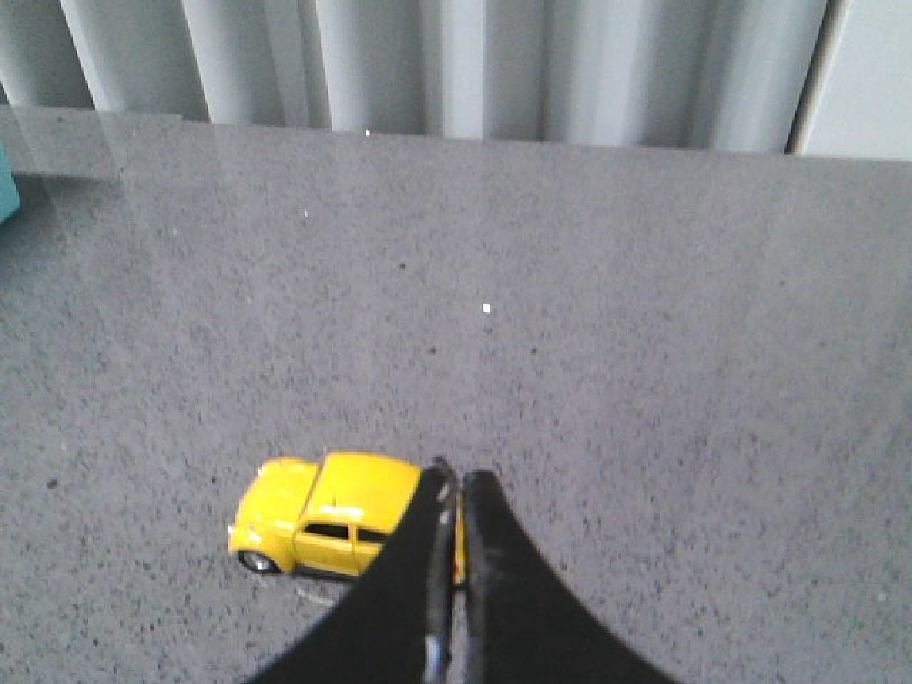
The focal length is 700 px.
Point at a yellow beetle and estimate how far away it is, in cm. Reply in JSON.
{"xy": [311, 516], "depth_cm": 28.5}
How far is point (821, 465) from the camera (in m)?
0.343
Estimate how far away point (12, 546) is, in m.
0.314
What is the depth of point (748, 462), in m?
0.345
